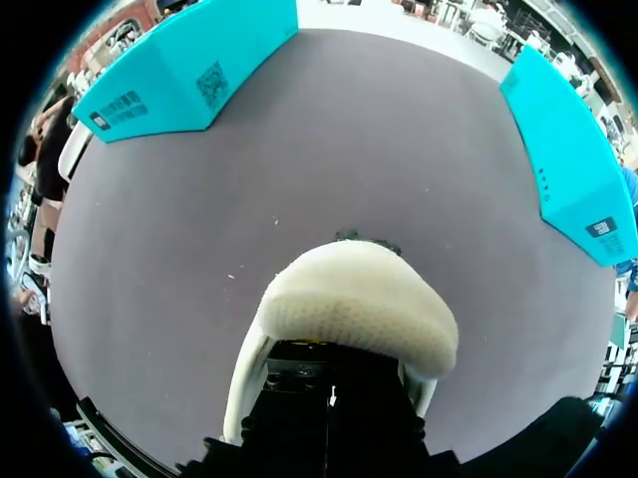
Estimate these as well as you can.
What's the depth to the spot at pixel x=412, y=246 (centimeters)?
15.3 cm.
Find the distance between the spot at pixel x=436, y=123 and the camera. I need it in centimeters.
The spot at pixel x=436, y=123 sits about 18.2 cm away.
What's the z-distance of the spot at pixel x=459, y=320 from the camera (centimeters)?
The camera is 14.0 cm from the spot at pixel x=459, y=320.
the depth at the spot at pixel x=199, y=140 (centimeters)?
I'd say 17.5 cm.
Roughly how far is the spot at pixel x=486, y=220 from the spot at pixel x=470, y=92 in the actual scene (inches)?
Estimated: 8.9 in.
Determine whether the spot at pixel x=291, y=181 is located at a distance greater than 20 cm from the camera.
No
